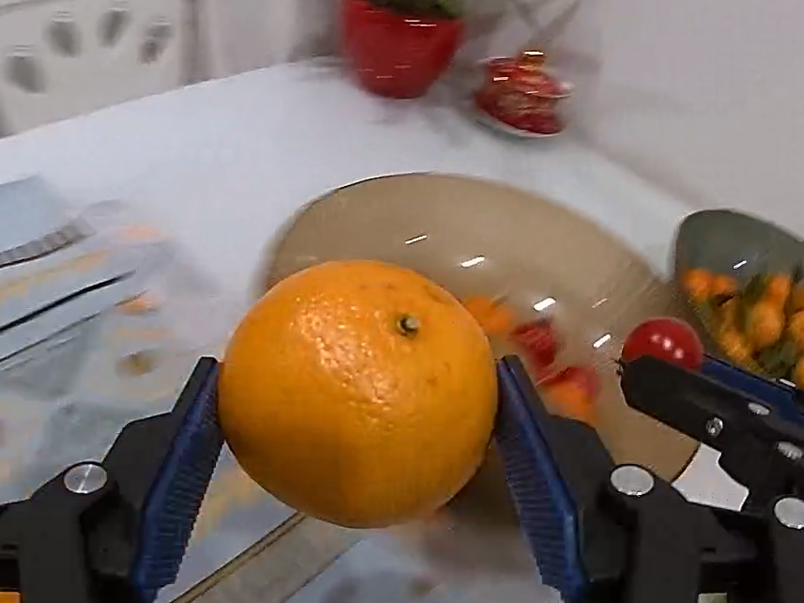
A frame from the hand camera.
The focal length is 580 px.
I'm trying to figure out if the tomato at column 671, row 341 or the orange at column 357, row 378 is closer to the camera. Which?
orange
I'd like to know the distance between the green bowl at column 728, row 243 and the orange at column 357, row 378. I need it in inches. Leave out the unit.
19.2
I'm curious how wide the orange at column 357, row 378 is. I need it in inches. Leave out the unit.
2.1
What's the distance from my viewpoint to the green bowl, in inches? Leave out the unit.
17.6
